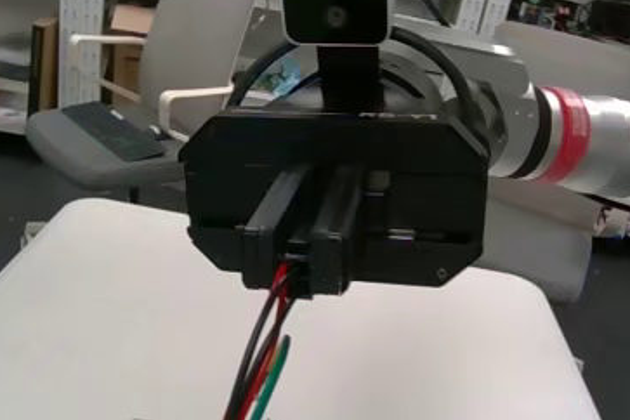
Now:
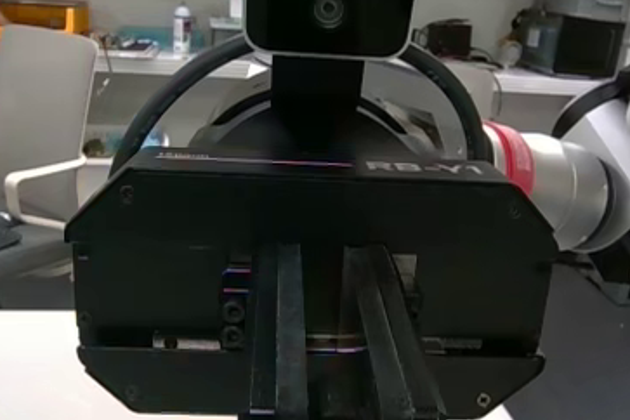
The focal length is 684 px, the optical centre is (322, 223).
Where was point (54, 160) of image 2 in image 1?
[204, 85]
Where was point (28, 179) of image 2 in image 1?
[180, 99]
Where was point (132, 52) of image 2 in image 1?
out of view
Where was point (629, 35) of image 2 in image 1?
out of view
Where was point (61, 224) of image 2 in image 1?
hidden
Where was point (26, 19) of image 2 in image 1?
out of view
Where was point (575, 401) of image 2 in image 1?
out of view
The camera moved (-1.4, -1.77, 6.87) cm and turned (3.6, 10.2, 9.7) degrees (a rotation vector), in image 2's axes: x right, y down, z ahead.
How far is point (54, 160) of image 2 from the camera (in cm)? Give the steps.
In image 1: (204, 85)
Lens distortion: small
With the camera's turn undone = (204, 85) rotated by (-3.6, -10.2, -9.7) degrees = (56, 156)
Parallax in y = 156 - 160 = -4 px, too small to triangulate
Estimated depth ~ 170.7 cm
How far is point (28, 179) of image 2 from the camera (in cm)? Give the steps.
In image 1: (180, 99)
Lens distortion: small
With the camera's turn undone = (180, 99) rotated by (-3.6, -10.2, -9.7) degrees = (32, 175)
Parallax in x = 32 - 28 = 4 px, too small to triangulate
Estimated depth ~ 160.1 cm
